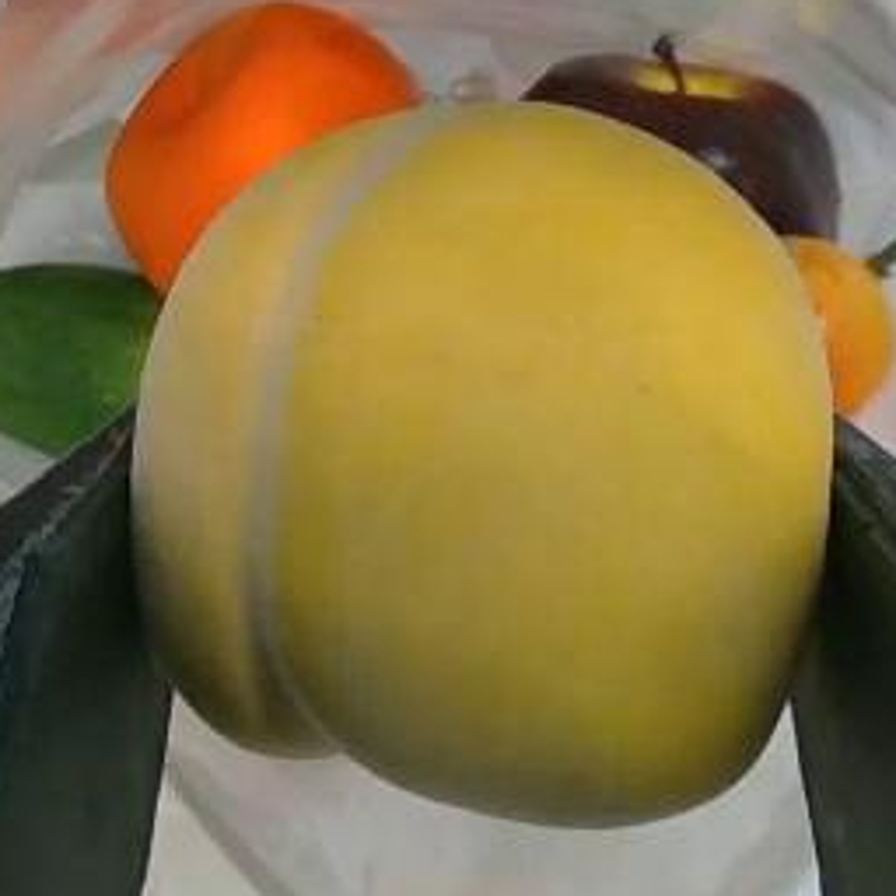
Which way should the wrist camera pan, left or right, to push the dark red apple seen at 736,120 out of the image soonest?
left

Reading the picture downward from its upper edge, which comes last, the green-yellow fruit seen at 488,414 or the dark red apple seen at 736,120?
the green-yellow fruit

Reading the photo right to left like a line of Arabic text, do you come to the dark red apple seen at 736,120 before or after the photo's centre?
before

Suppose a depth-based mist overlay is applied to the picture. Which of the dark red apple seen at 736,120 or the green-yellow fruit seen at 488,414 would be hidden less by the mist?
the green-yellow fruit

